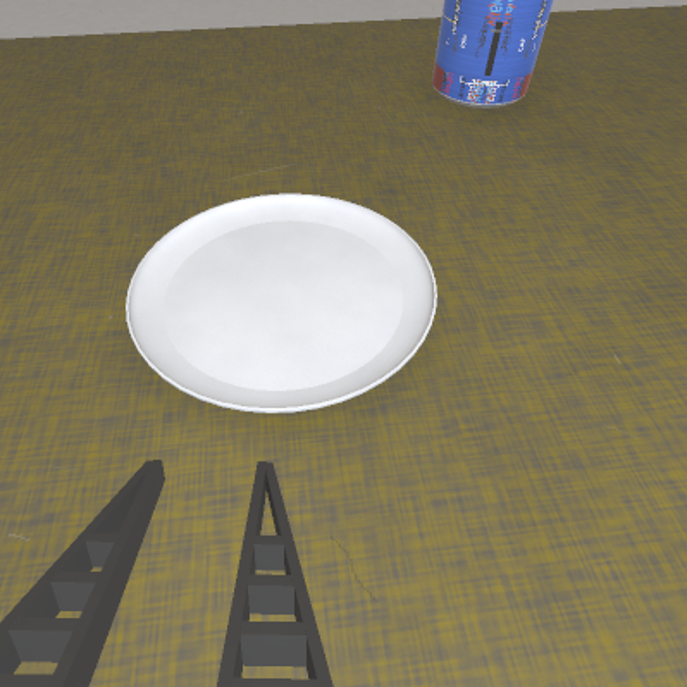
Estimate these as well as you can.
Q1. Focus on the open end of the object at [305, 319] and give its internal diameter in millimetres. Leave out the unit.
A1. 142

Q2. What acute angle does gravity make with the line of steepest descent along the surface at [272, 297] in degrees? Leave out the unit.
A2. 90

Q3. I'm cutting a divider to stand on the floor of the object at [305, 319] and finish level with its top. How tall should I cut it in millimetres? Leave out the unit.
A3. 8

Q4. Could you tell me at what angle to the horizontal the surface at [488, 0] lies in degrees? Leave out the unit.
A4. 90

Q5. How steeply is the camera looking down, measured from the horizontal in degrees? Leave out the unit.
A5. 50

